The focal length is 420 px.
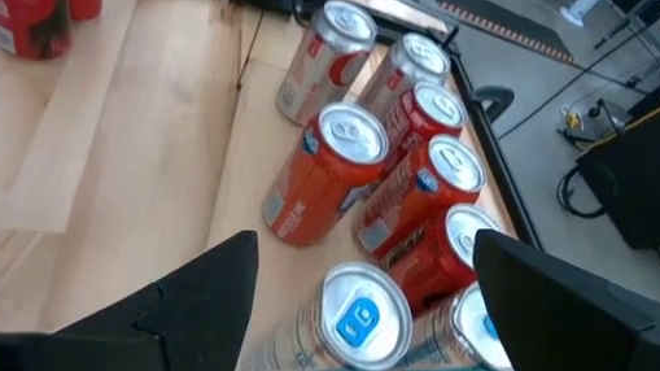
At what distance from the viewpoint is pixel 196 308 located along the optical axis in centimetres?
7.0

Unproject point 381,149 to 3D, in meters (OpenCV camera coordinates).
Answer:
(0.037, -0.026, 0.299)

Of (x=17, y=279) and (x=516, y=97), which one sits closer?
(x=17, y=279)

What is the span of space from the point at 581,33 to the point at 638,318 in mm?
4831

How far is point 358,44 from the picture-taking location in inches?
14.90

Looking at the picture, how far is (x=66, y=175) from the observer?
0.364 meters

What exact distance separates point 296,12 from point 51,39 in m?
0.339

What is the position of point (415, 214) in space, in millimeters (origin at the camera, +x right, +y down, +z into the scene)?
(67, 23, 330)

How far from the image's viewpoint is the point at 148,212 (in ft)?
1.232

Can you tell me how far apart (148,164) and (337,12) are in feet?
0.759

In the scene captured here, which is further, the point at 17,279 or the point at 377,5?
the point at 377,5

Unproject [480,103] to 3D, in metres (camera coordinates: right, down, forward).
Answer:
(0.254, -0.139, 0.700)

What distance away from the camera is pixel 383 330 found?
8.04 inches

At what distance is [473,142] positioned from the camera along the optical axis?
660 mm

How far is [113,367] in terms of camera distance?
4.9 cm

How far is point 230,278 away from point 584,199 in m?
2.542

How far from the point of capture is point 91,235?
34.4cm

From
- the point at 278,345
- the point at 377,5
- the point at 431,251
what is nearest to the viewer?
the point at 278,345

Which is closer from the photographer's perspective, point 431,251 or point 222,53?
point 431,251

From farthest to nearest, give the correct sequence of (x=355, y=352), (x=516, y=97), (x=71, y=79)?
(x=516, y=97), (x=71, y=79), (x=355, y=352)

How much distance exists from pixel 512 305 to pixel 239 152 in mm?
342

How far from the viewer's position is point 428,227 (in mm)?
300

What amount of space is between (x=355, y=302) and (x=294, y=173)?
13.0 centimetres
